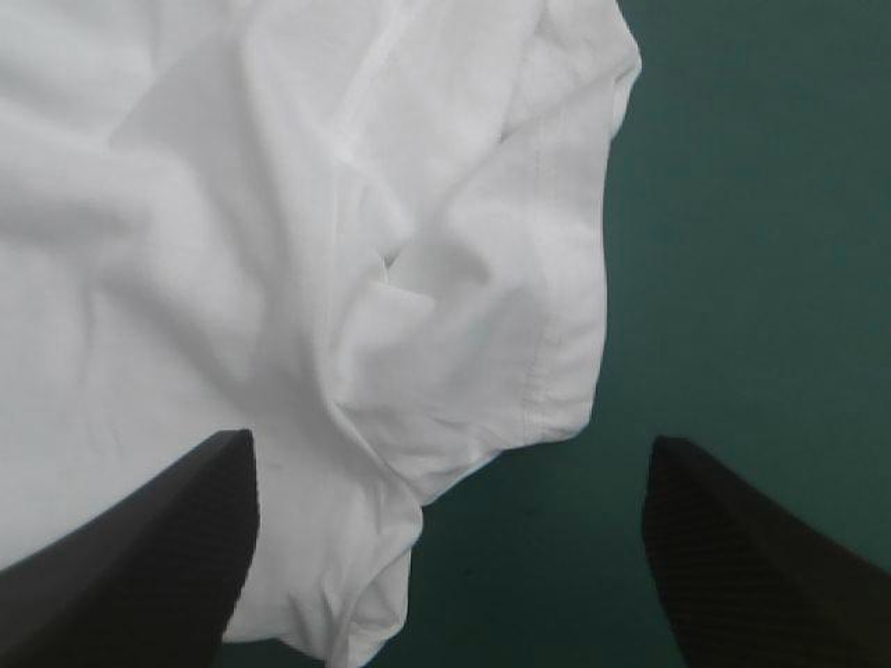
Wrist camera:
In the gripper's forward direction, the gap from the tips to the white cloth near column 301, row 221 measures 123 millimeters.
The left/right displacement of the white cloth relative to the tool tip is 50 millimeters to the left.
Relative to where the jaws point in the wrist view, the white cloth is 16 millimeters up.
